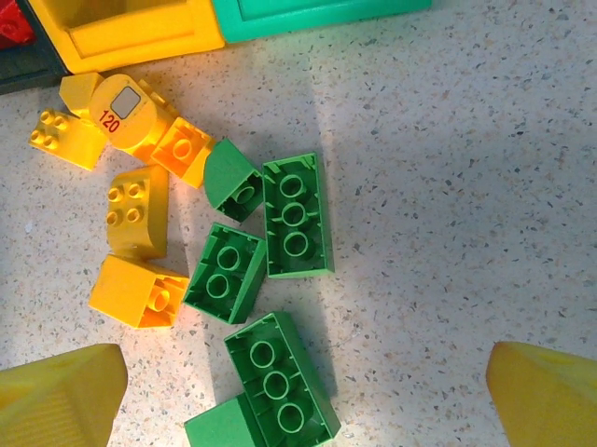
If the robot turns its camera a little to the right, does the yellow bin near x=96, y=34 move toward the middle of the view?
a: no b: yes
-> a
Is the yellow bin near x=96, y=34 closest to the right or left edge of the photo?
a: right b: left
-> b
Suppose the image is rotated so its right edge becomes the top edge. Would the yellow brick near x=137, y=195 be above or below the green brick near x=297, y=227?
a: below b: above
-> a
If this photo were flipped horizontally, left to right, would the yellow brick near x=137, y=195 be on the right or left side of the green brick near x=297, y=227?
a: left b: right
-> b
